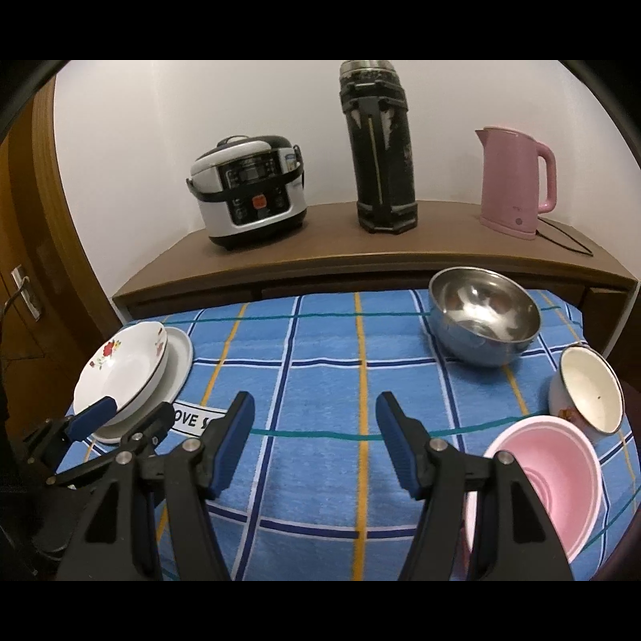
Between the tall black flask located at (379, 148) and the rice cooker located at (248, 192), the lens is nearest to the tall black flask.
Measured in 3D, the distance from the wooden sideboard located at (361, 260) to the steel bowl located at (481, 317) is 178 millimetres.
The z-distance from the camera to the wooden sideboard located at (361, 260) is 328 millimetres.
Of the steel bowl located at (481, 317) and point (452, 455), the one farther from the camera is the steel bowl located at (481, 317).
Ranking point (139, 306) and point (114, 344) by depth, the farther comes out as point (139, 306).
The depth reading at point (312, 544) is 122 millimetres.
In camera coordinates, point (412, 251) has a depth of 314 millimetres.
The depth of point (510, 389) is 178 millimetres.
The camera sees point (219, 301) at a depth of 403 millimetres.
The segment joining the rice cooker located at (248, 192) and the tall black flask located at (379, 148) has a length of 217 millimetres.
